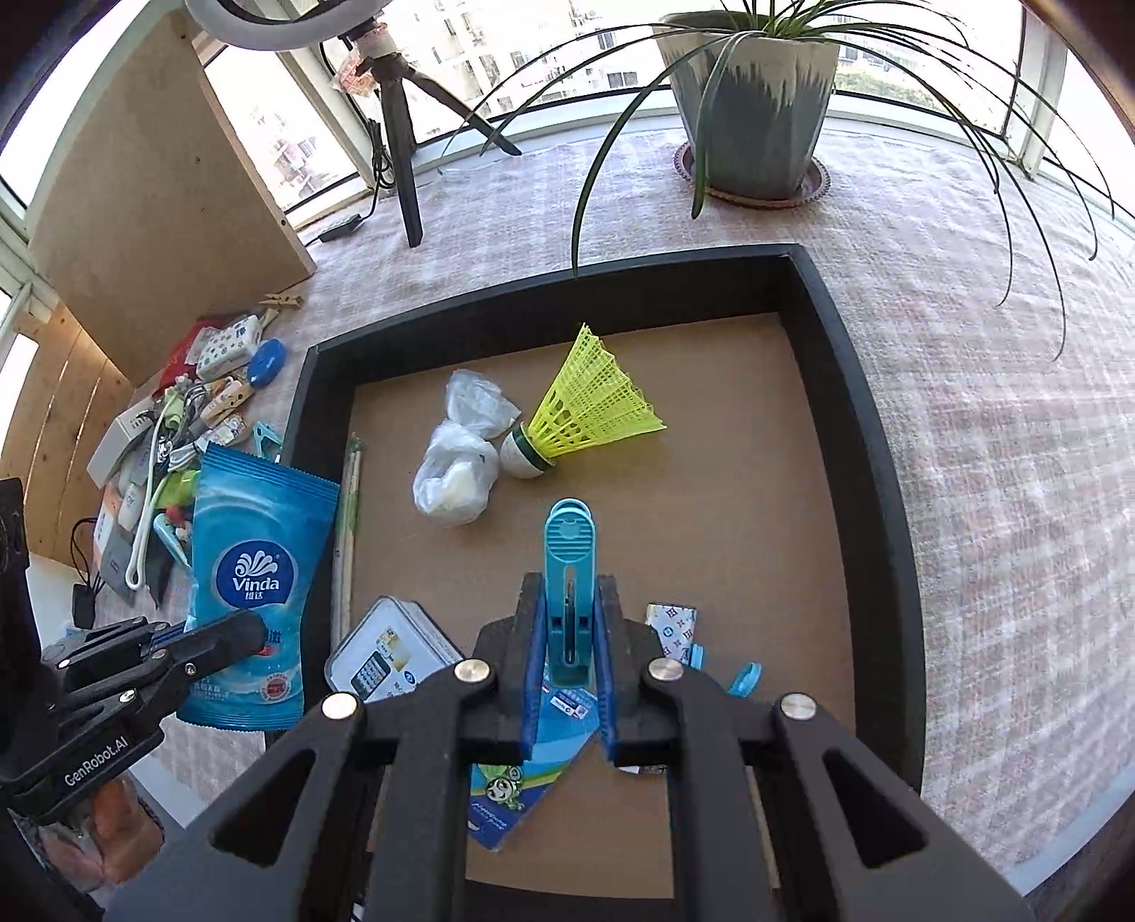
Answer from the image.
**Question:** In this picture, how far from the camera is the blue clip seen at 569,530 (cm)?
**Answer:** Roughly 12.4 centimeters

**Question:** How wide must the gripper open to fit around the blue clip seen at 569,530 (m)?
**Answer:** Roughly 0.013 meters

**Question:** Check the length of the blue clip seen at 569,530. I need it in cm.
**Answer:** Roughly 5.6 centimeters

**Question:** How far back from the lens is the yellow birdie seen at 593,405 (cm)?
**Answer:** Roughly 19.2 centimeters

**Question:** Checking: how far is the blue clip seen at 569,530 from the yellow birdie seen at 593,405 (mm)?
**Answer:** Roughly 83 millimeters

